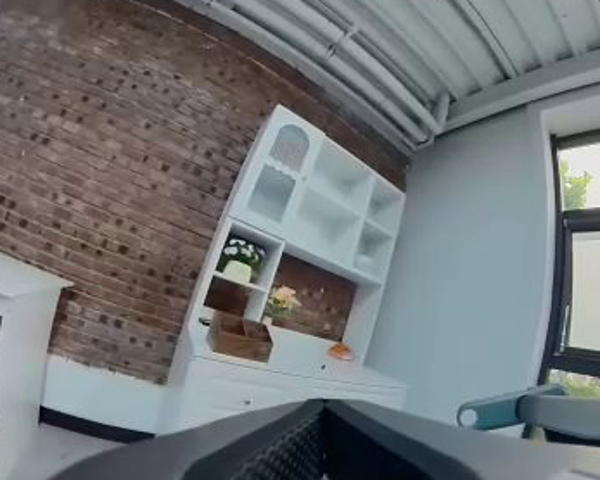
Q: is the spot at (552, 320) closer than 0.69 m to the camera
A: no
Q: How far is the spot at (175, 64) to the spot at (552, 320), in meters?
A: 2.64
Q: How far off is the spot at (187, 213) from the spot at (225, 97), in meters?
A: 0.76
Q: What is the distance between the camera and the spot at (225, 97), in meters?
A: 1.52
